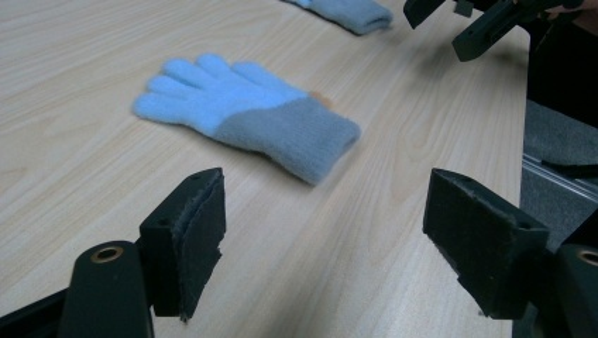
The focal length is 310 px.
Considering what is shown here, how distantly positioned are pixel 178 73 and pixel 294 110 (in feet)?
0.274

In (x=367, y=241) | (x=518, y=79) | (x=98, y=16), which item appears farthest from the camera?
(x=518, y=79)

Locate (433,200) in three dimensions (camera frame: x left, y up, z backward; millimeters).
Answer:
(-42, -10, -95)

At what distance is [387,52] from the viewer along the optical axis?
28.1 centimetres

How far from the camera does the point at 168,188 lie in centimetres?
15.6

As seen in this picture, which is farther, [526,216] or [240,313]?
[240,313]

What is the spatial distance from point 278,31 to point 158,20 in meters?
0.100

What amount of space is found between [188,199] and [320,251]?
0.087m

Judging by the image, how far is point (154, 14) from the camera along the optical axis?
25.6cm

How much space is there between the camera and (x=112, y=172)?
6.14 inches

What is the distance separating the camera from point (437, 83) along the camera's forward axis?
0.261 meters

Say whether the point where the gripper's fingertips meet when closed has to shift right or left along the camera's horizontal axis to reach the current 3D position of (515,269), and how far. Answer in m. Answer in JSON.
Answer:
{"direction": "right", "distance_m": 0.039}

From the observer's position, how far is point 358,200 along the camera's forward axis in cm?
17.0

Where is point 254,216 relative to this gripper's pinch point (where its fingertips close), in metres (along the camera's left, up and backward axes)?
(0.032, -0.016, -0.041)

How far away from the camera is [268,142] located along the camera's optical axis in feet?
0.534

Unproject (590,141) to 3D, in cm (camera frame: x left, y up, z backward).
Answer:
(-130.3, 12.4, -136.2)

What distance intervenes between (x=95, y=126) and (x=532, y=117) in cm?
173.2

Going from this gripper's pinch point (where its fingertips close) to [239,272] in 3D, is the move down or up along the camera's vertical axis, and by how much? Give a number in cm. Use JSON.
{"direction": "down", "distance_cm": 3.8}

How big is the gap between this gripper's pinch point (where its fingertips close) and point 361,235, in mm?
55

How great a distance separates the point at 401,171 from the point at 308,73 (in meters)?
0.107

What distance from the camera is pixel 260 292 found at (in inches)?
5.18

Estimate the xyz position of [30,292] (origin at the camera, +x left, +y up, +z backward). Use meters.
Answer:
(0.104, -0.048, -0.118)

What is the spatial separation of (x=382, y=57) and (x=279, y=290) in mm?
225

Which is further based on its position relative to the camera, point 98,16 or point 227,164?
point 98,16

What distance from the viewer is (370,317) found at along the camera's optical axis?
0.132 m

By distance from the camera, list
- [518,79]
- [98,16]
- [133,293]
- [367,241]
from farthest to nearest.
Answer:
[518,79], [98,16], [367,241], [133,293]

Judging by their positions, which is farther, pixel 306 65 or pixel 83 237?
pixel 306 65
